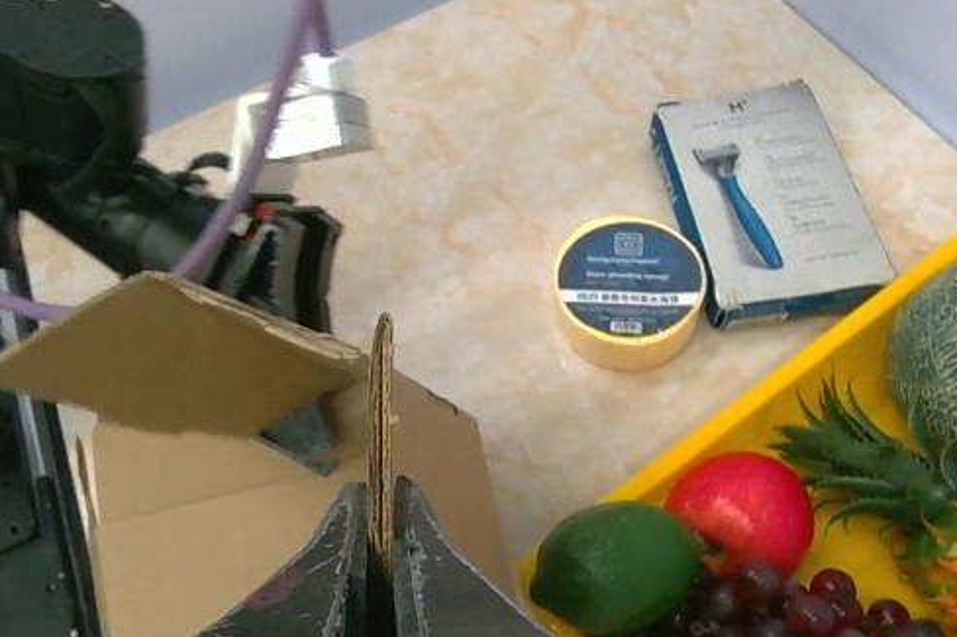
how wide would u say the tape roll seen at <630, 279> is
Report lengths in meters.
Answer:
0.099 meters or so.
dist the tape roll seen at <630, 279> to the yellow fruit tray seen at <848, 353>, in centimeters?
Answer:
14.0 centimeters
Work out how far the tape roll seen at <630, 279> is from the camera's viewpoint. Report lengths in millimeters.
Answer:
Approximately 521 millimeters.
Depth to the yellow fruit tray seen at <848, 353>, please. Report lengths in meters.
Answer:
0.456 meters, roughly.
